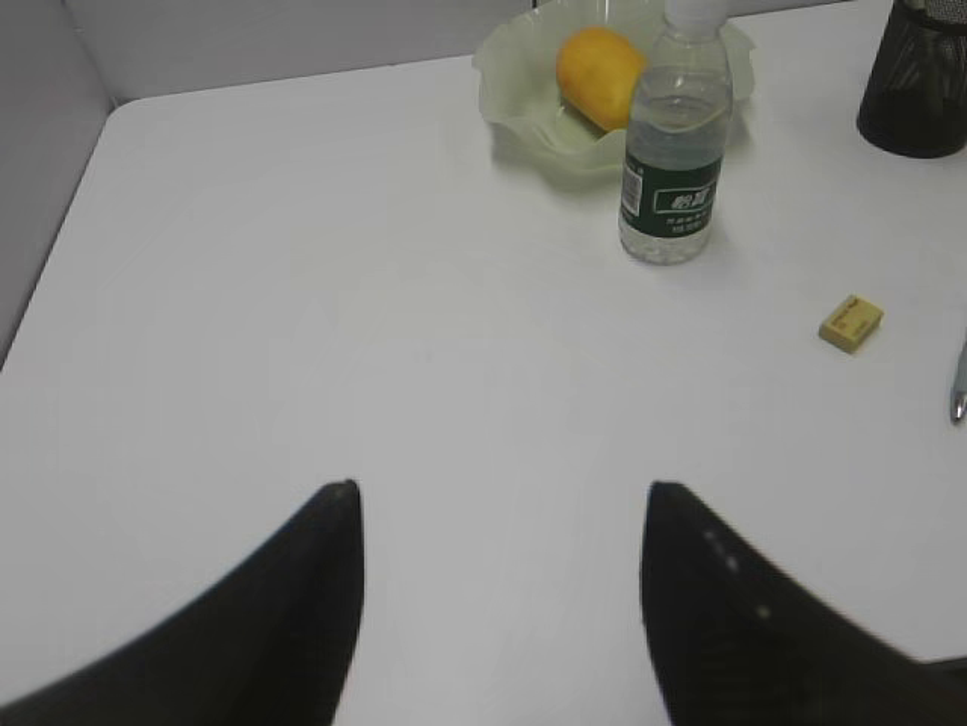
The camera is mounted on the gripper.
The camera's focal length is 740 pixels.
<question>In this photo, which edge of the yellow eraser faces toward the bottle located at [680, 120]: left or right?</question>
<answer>Left.</answer>
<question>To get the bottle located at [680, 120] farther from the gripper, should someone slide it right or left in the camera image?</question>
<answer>Right.</answer>
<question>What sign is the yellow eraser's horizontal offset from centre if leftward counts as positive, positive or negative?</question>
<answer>Negative.</answer>
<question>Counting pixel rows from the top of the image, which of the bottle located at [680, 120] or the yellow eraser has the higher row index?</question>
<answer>The yellow eraser.</answer>
